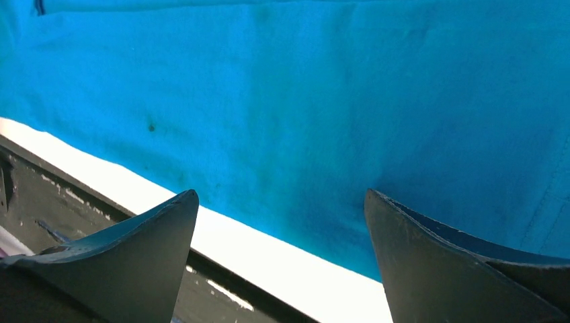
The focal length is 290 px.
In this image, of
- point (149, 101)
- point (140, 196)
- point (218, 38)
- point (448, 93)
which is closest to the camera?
point (448, 93)

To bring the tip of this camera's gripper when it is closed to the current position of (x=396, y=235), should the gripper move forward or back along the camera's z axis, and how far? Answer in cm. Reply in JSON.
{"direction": "back", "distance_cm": 4.1}

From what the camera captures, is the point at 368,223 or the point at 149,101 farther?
the point at 149,101

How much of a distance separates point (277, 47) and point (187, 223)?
10.3cm

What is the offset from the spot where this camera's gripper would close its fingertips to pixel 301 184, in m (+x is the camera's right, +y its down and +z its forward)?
(0.012, -0.004, 0.020)

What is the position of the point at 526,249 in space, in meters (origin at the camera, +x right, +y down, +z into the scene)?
(0.104, 0.037, 0.124)

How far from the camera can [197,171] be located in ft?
0.676

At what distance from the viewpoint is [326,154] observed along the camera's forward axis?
158 mm

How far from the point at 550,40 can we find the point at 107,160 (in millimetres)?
298

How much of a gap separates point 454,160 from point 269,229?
0.112 m

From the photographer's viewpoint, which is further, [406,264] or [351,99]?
[351,99]

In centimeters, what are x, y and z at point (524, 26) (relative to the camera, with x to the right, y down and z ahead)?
(9.2, -5.2, 11.0)

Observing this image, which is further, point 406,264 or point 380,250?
point 380,250

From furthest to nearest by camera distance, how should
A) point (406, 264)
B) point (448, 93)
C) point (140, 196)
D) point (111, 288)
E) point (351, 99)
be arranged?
point (140, 196) > point (351, 99) > point (448, 93) > point (406, 264) > point (111, 288)

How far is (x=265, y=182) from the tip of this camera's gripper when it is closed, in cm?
3.4

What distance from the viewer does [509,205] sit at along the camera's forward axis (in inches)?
4.87

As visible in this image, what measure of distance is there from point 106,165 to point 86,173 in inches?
1.45

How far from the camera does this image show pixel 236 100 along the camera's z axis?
17.8 centimetres

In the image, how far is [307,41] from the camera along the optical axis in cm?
15.0

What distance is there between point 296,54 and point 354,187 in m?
0.077

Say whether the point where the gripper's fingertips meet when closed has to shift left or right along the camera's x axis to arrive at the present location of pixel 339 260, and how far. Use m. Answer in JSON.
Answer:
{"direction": "right", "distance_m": 0.033}

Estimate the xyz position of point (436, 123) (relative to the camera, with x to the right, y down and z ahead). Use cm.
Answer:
(6.9, -1.8, 13.1)

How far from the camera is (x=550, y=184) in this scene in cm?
11.5

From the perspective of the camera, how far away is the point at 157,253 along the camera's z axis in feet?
0.335

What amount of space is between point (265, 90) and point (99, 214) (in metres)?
0.220

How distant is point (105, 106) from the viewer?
239mm

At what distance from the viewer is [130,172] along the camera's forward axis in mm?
244
